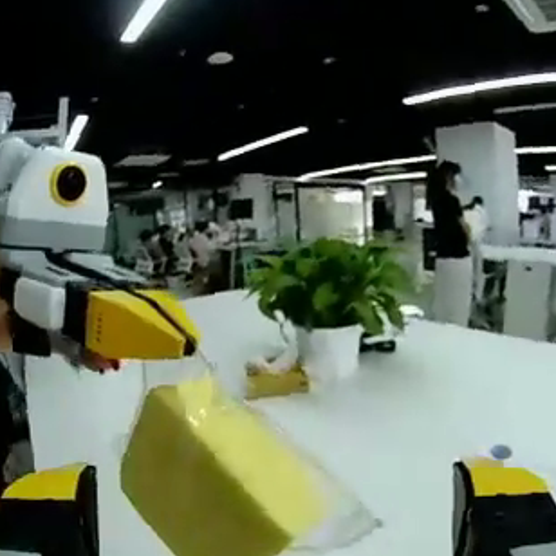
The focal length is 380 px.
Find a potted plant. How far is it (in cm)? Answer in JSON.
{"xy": [334, 289], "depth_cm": 75.3}
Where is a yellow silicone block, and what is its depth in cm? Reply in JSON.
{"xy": [222, 490], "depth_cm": 13.2}
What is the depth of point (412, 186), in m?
5.13
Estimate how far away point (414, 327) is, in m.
1.18
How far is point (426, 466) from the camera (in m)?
0.50
